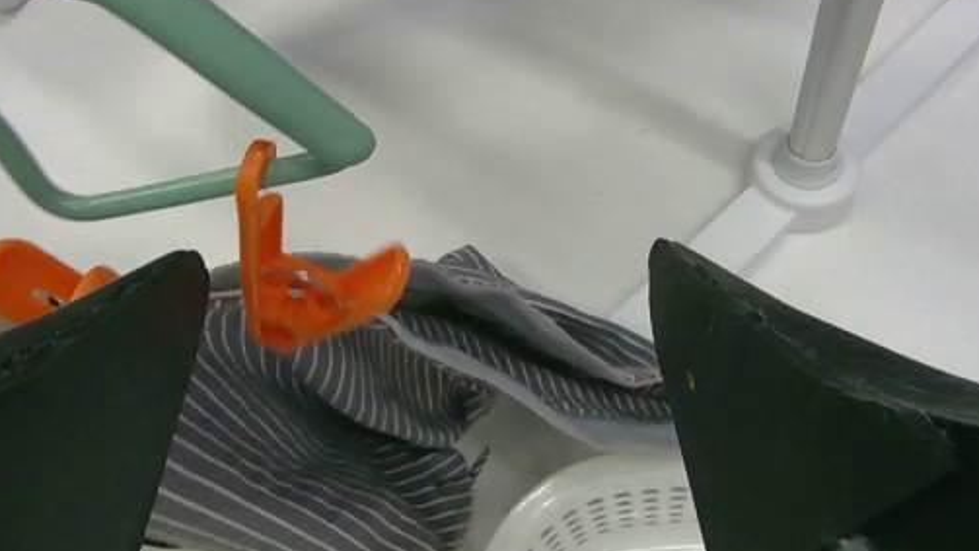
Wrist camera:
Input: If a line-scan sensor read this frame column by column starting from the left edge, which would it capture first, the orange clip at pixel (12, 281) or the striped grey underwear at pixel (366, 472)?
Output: The orange clip.
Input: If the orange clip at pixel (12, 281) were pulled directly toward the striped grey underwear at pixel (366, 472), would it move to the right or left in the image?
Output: Right.
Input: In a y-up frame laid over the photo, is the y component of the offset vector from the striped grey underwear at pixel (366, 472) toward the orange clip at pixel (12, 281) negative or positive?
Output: Positive.
